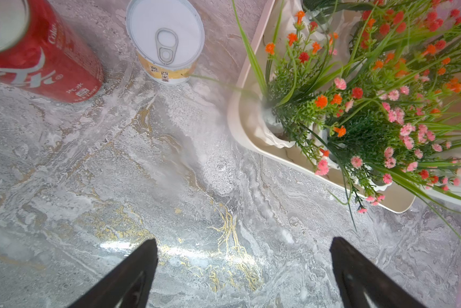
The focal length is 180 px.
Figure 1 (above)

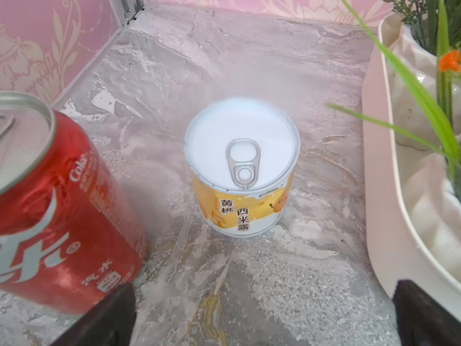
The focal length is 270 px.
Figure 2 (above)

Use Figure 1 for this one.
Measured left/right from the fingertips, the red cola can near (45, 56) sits 13.6 centimeters to the left.
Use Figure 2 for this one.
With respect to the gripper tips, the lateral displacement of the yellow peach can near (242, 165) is 1.4 centimeters to the left.
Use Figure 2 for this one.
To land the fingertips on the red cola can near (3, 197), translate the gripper 8.6 centimeters to the left, 3.3 centimeters up and 0.8 centimeters forward.
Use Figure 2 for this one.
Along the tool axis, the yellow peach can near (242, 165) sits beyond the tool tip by 7.9 centimeters.
